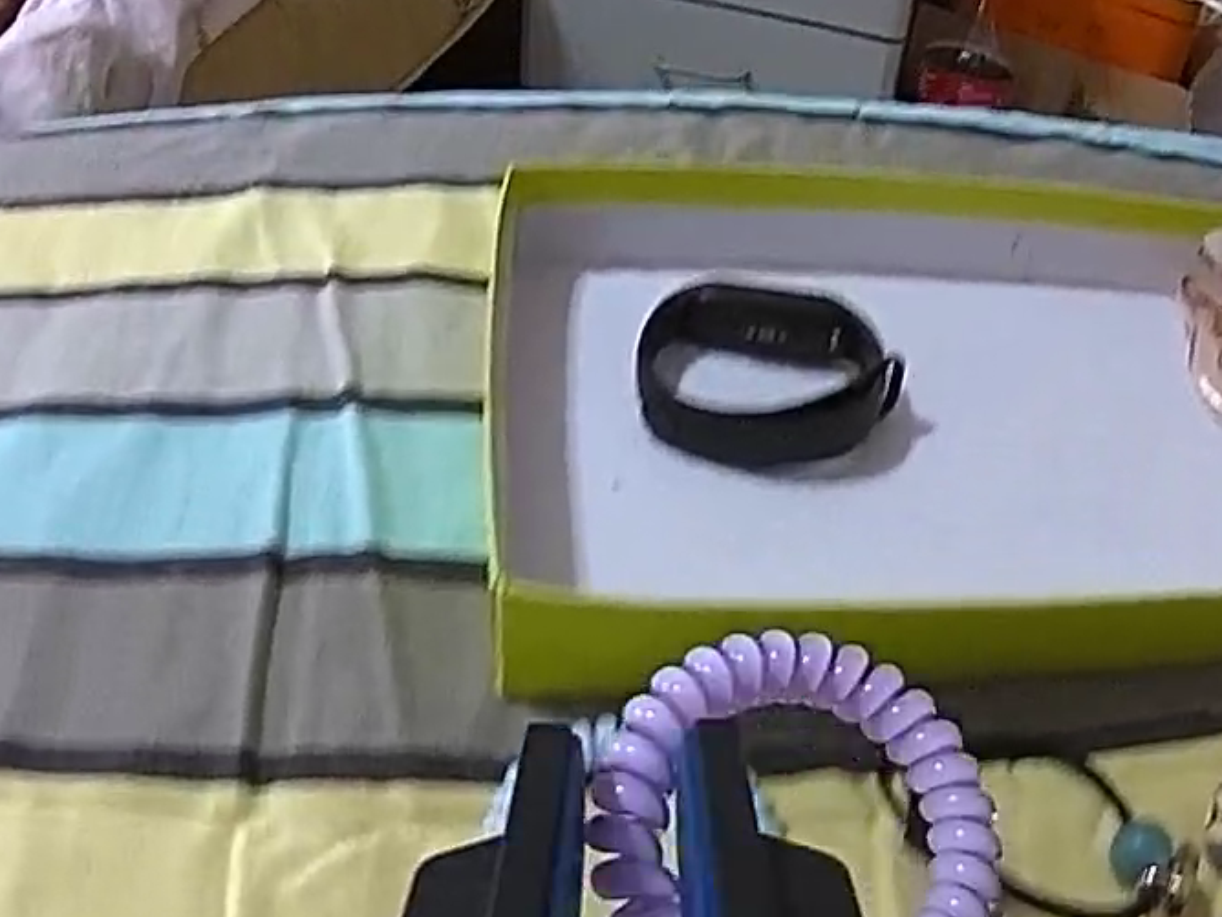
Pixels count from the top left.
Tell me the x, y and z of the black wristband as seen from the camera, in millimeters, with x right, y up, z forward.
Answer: [24, 38, 288]
